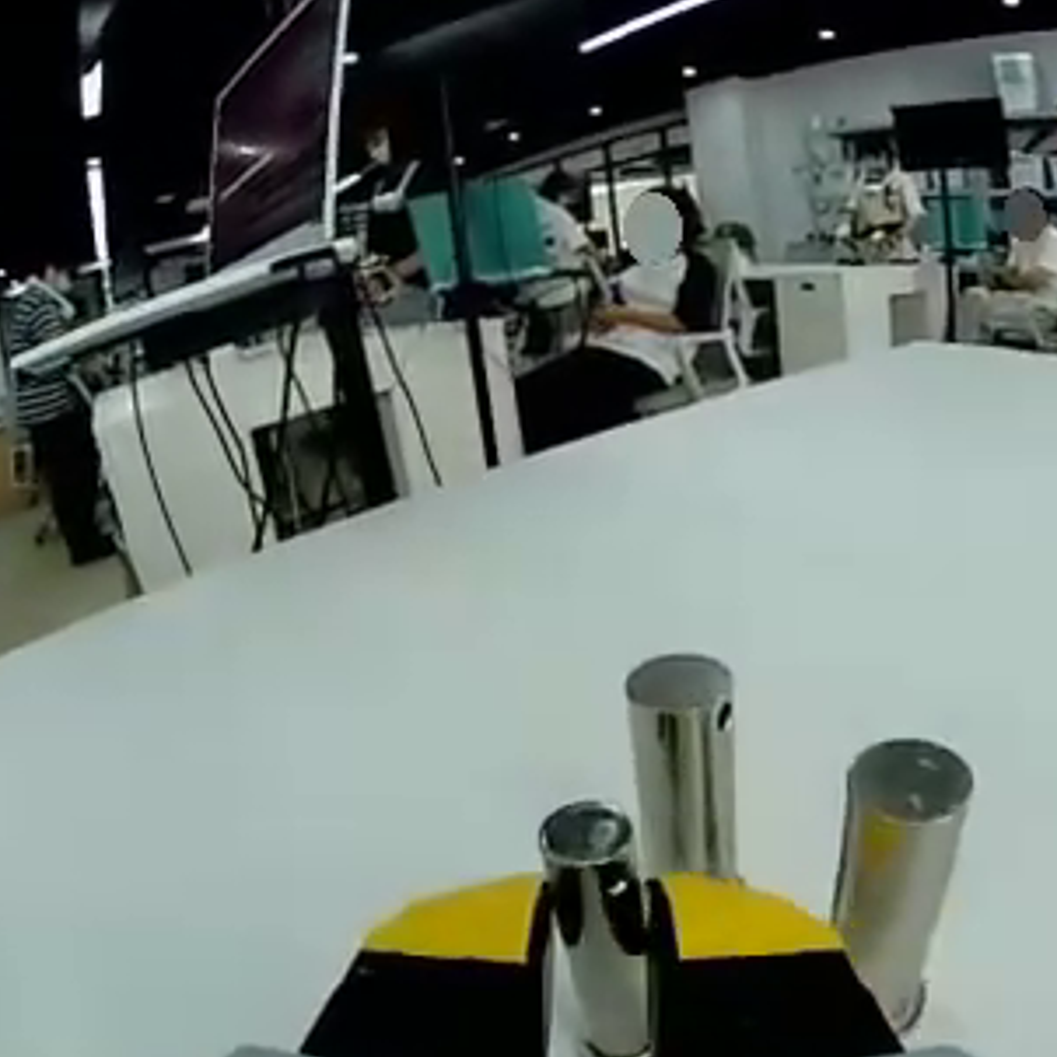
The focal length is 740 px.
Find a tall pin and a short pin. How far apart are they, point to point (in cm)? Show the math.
Tall pin: at (680, 750), depth ≈ 12.9 cm
Short pin: at (593, 950), depth ≈ 10.6 cm
Gap in the image plane ≈ 3.2 cm
Depth gap = 12.9 - 10.6 = 2.3 cm
Distance = sqrt(gap in the image plane^2 + depth gap^2) = sqrt(3.2^2 + 2.3^2) = 3.9 cm
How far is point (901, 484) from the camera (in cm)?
39.6
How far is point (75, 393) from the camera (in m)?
2.655
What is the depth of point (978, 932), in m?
0.129
